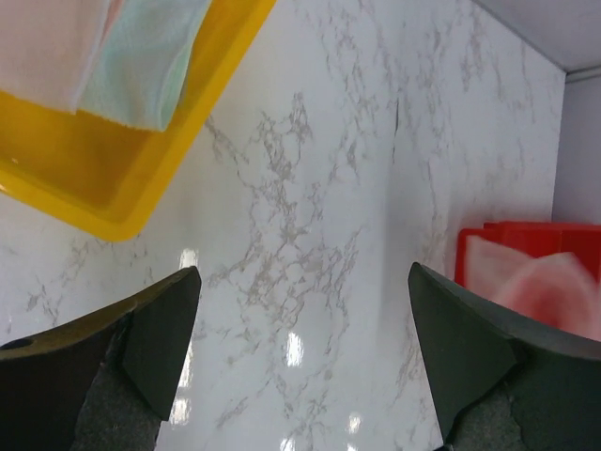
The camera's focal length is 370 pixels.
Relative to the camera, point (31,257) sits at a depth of 26 cm.
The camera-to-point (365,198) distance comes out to 45 cm.
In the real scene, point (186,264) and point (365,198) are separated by 23 cm, point to point.
